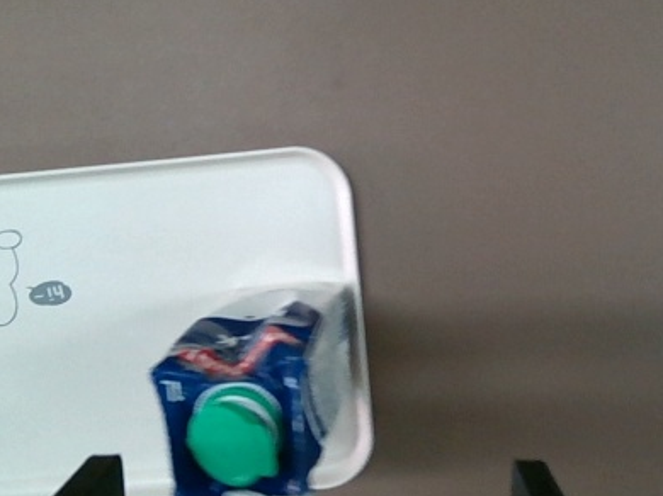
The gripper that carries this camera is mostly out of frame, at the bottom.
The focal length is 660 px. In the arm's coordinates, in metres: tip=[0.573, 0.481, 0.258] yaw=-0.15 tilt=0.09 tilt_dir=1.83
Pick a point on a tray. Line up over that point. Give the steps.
Tray: pixel (77, 284)
Where the gripper would land: (361, 316)
Offset right in the image ~ -0.184 m
Offset up in the image ~ 0.022 m
Image right, in the arm's axes = (cos(yaw), sin(yaw)) = (cos(-0.15), sin(-0.15)) = (0.989, -0.149)
Image up, in the arm's axes = (-sin(yaw), cos(yaw)) = (0.149, 0.989)
Move = offset right * image right + offset up * image up = -0.184 * (0.989, -0.149) + 0.022 * (0.149, 0.989) = (-0.179, 0.049) m
New position = tip + move = (0.573, 0.481) + (-0.179, 0.049) = (0.394, 0.530) m
Distance to move = sqrt((-0.179)**2 + 0.049**2) = 0.186 m
Lined up already (within 0.02 m)? 0.186 >= 0.02, so no
